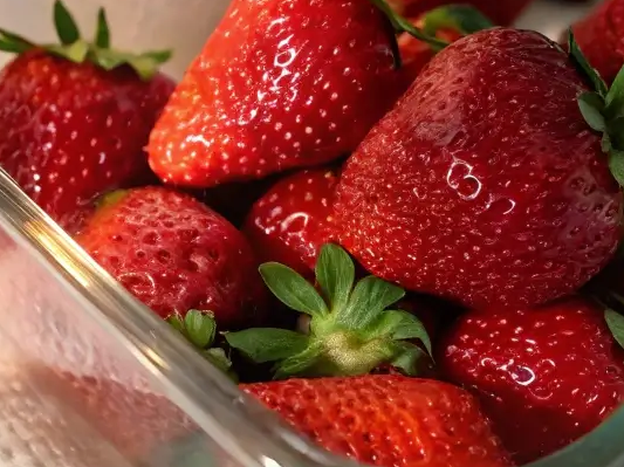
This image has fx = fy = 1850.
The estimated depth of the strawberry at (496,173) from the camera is 26.8cm.
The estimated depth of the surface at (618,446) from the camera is 22.9cm.
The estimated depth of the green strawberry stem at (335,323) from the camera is 27.4cm.
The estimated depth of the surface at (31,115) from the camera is 30.4cm.
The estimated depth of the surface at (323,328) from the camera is 27.5cm.
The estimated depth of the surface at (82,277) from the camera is 25.3cm.
